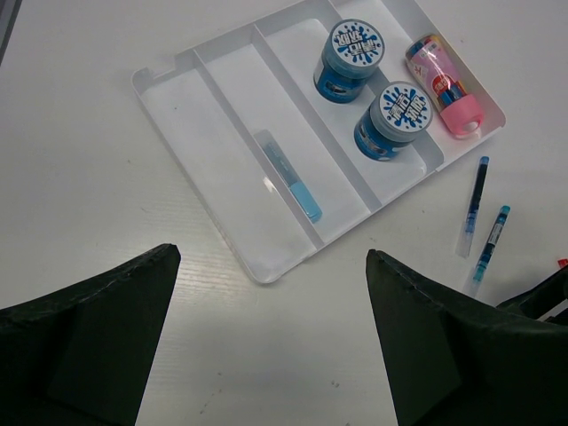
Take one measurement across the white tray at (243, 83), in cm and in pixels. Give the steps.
Real size ≈ 27.0 cm
Edge pixels: (260, 19), (383, 206)
Apparent size = √((383 − 260)² + (206 − 19)²) = 224 px
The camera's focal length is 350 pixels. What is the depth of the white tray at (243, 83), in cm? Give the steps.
Depth = focal length × real size / apparent size = 350 × 27.0 / 224 = 42.2 cm
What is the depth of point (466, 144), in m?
0.457
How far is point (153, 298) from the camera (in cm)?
12.6
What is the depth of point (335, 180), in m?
0.410
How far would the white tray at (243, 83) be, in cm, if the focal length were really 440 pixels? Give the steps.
Depth = focal length × real size / apparent size = 440 × 27.0 / 224 = 53.0 cm
